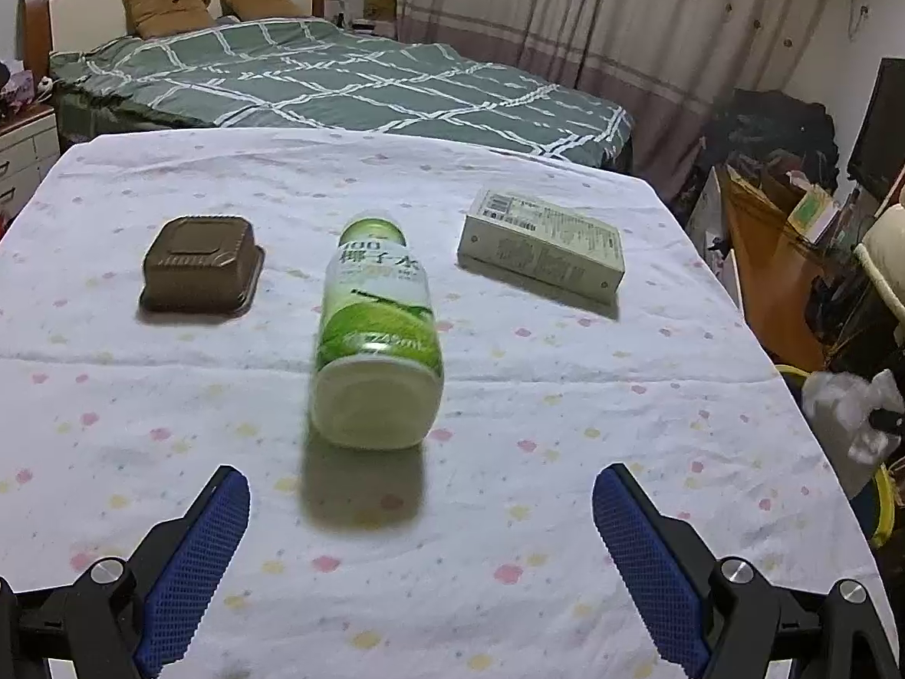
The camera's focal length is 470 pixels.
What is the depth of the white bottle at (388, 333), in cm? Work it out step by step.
True size ~ 4.6 cm
Edges: (320, 325), (437, 340)
Apparent size = sqrt((437 - 320)**2 + (340 - 325)**2) = 118 px
Depth = focal length * true size / apparent size = 470 * 4.6 / 118 = 18.3 cm
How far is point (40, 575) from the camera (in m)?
0.12
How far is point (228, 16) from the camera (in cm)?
185.9
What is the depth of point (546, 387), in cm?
24.9
